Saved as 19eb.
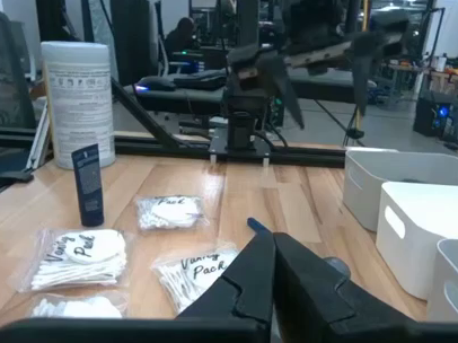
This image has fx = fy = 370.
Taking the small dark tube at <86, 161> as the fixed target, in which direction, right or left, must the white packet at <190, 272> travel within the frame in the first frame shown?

Left

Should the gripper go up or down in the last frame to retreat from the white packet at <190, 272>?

Up

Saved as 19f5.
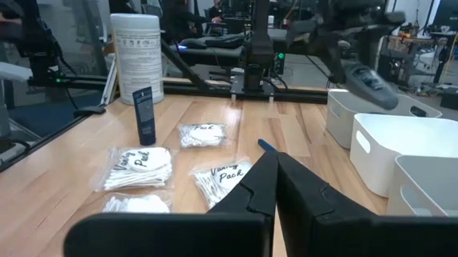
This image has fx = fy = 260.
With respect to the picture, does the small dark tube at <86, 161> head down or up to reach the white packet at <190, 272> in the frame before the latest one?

Down

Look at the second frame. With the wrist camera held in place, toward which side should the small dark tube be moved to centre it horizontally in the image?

Right

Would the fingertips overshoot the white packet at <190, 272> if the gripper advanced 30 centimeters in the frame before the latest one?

Yes

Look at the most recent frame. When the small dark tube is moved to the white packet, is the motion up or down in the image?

Down

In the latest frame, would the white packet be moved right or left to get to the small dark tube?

Left

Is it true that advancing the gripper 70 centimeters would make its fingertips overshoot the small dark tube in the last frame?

Yes

